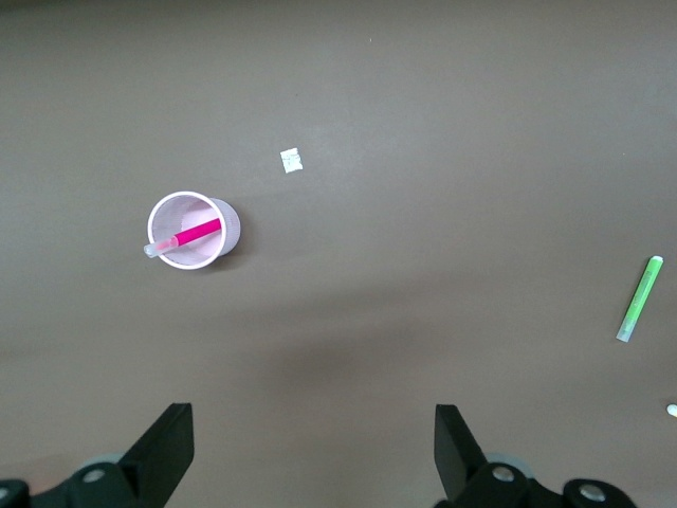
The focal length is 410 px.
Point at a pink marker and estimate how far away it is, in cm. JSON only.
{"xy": [156, 249], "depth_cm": 46.6}
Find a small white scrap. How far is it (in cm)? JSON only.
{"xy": [290, 156], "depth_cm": 55.5}
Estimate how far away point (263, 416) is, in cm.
60.3
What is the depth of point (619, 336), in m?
0.598
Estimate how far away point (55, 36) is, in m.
0.527
